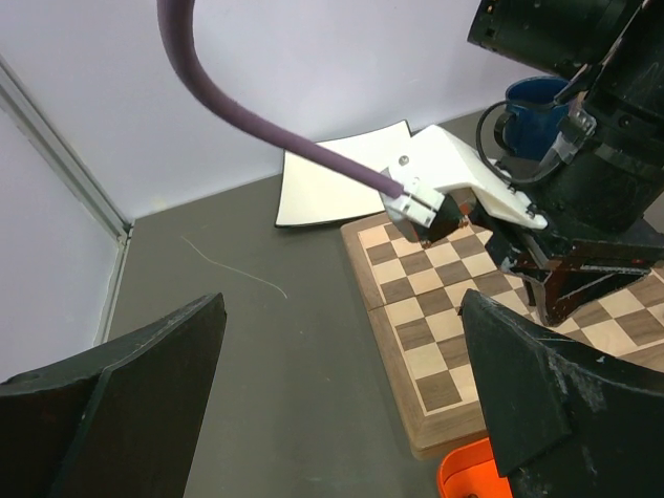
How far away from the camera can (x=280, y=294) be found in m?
0.500

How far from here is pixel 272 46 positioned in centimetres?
59.8

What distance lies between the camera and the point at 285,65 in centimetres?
61.8

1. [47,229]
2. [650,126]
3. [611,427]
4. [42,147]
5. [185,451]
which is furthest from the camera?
[42,147]

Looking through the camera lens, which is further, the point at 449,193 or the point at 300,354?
the point at 300,354

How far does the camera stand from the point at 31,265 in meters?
0.504

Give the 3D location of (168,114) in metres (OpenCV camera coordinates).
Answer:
(-0.251, -0.206, 0.631)

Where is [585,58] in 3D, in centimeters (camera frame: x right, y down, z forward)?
(11.1, -8.4, 17.6)

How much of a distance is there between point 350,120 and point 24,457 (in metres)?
0.685

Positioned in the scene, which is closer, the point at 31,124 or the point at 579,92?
the point at 579,92

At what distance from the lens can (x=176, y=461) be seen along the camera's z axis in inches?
4.27

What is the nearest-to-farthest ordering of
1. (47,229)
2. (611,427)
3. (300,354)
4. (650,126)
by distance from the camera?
(611,427) < (650,126) < (300,354) < (47,229)

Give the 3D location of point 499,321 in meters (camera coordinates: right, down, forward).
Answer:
(0.046, 0.020, 0.111)

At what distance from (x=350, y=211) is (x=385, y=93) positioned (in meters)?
0.249

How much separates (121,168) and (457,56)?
22.74 inches

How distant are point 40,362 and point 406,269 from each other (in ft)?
1.414

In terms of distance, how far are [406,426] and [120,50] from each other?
59.2 centimetres

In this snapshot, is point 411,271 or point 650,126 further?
point 411,271

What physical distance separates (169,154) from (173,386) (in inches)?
25.02

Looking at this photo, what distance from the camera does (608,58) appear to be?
0.179 meters

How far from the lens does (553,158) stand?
20.9 centimetres

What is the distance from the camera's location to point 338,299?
0.473m

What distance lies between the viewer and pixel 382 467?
337 mm
